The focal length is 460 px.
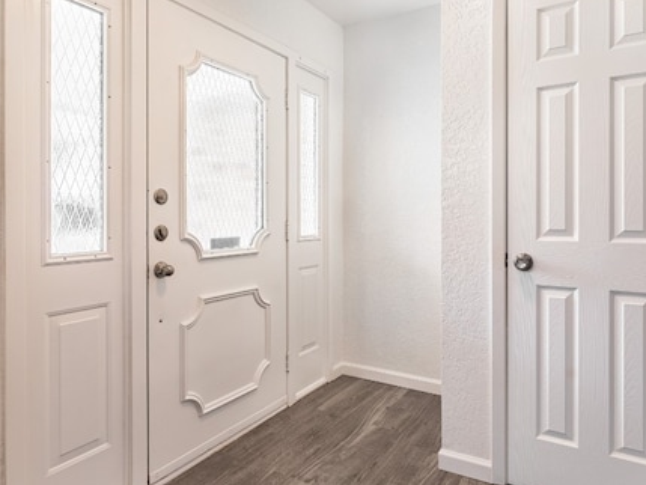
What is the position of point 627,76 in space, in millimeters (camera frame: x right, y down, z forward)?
(1075, -589, 1566)

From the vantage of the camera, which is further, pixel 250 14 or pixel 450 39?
pixel 250 14

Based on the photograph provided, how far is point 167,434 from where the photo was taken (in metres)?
1.96

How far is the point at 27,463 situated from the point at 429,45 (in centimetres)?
279

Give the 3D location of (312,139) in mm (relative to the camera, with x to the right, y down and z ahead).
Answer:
(-64, -656, 2885)

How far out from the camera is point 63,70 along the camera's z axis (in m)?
1.56

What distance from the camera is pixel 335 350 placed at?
3.12 metres

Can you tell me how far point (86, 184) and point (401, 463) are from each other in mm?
1732

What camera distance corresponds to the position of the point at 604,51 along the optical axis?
5.23 ft

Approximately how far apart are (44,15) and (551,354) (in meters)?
2.14

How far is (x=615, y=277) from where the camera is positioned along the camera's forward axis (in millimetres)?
1632

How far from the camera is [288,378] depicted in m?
2.69

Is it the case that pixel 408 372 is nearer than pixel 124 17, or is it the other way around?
pixel 124 17

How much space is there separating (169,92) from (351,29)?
1626 millimetres

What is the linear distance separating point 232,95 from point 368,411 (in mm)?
1843

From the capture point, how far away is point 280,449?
7.26ft

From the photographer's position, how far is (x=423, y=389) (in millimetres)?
2895

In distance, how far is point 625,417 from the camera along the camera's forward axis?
1.63 m

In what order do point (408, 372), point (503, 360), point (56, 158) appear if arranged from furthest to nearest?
1. point (408, 372)
2. point (503, 360)
3. point (56, 158)

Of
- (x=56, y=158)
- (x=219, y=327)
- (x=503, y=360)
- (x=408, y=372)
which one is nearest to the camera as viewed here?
(x=56, y=158)

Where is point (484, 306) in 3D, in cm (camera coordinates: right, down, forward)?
(67, 26, 189)

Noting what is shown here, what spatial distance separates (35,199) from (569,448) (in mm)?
2078

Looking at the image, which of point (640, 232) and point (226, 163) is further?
point (226, 163)
